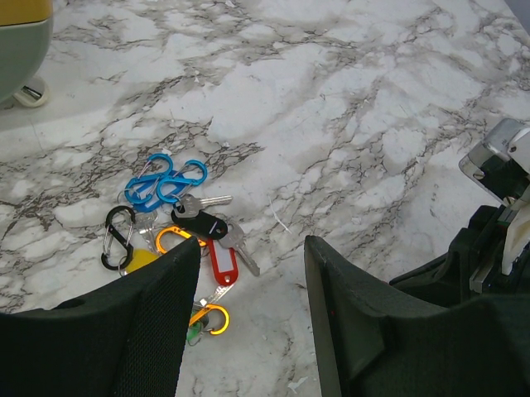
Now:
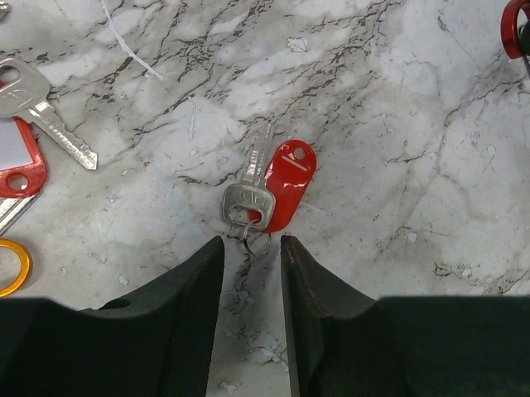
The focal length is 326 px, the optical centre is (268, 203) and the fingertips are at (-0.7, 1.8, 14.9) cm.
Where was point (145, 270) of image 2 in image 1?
[275, 333]
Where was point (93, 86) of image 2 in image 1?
[261, 234]
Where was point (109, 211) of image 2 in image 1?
[262, 298]
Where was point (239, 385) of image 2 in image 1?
out of view
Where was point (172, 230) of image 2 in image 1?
[290, 312]
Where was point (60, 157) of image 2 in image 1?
[243, 267]
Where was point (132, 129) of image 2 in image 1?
[276, 257]
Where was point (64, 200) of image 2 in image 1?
[242, 290]
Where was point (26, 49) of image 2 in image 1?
[235, 216]
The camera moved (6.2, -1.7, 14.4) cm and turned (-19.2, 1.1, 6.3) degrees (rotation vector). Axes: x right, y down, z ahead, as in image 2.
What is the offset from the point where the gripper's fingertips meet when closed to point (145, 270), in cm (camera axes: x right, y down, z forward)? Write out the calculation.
Match in image 1: (275, 333)
Lens distortion: small
Without the rotation = (275, 333) rotated by (19.2, -1.1, -6.3) degrees = (276, 217)
Disparity in x = 276 - 145 = 131 px
Pixels from centre = 276 - 268 = 8 px
Depth = (focal length · move right - pixels from centre · move ahead) / disparity = (326 · 6.2 - 8 · 14.4) / 131 = (2021.2 - 115.2) / 131 = 1906 / 131 = 14.5 cm
Right of the camera = (x - centre x) · depth / focal length = (145 - 268) · 14.5 / 326 = -5.5 cm
Down from the camera = (y - centre y) · depth / focal length = (270 - 203) · 14.5 / 326 = 3.0 cm
From the fingertips = (right, down, depth) - fingertips = (-5.5, 3.0, 14.5) - (-0.7, 1.8, 14.9) = (-4.8, 1.2, -0.4) cm
Between the fingers? maybe
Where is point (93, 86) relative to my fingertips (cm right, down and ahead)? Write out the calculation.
Match in image 1: (261, 234)
Lens distortion: small
Without the rotation = (261, 234) rotated by (19.2, -1.1, -6.3) degrees = (252, 124)
Disparity in x = 252 - 93 = 159 px
Pixels from centre = 252 - 268 = -16 px
Depth = (focal length · move right - pixels from centre · move ahead) / disparity = (326 · 6.2 - (-16) · 14.4) / 159 = (2021.2 - (-230.4)) / 159 = 2251.6 / 159 = 14.2 cm
Right of the camera = (x - centre x) · depth / focal length = (93 - 268) · 14.2 / 326 = -7.6 cm
Down from the camera = (y - centre y) · depth / focal length = (86 - 203) · 14.2 / 326 = -5.1 cm
From the fingertips = (right, down, depth) - fingertips = (-7.6, -5.1, 14.2) - (-0.7, 1.8, 14.9) = (-6.9, -6.9, -0.7) cm
Between the fingers? no
